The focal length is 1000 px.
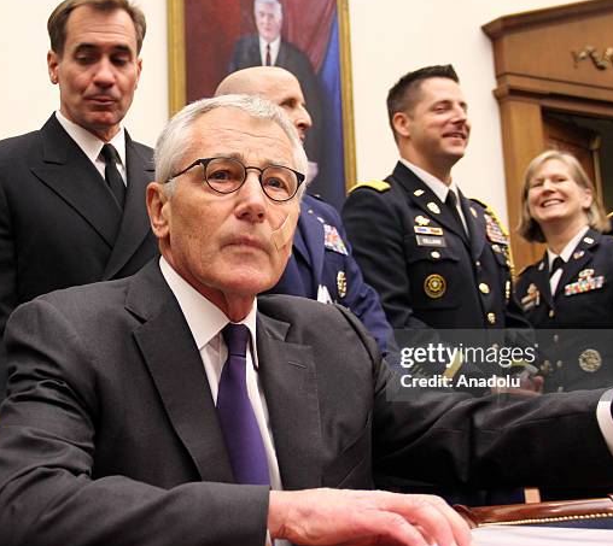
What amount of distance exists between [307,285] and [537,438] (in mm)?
1172

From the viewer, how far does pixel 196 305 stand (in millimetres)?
1529

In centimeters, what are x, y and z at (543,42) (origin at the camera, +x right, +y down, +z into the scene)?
(145, -141, 606)

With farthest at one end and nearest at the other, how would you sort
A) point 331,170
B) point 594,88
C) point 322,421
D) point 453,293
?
point 594,88, point 331,170, point 453,293, point 322,421

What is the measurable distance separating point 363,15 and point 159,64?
134cm

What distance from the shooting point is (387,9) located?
5513 mm

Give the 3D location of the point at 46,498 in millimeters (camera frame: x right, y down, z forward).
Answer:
(-298, 259, 1156)

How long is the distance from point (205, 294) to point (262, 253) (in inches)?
4.3

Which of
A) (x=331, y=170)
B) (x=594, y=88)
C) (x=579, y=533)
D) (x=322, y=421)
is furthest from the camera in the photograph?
(x=594, y=88)

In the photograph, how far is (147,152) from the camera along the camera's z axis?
100 inches

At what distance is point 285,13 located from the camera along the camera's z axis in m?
5.08

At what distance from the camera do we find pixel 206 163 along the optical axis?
1.54 metres

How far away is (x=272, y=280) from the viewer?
1.54m

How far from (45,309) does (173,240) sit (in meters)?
0.24

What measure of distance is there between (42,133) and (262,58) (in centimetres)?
266

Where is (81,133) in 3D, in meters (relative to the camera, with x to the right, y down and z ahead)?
(-0.54, -0.34, 2.41)

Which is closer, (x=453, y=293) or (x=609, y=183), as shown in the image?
(x=453, y=293)

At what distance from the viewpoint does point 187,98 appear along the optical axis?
183 inches

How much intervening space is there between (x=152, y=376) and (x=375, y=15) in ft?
14.4

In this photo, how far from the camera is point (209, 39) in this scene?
4.75m

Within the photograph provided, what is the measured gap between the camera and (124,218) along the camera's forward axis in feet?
7.48

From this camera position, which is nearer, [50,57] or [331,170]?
[50,57]

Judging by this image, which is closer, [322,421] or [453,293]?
[322,421]
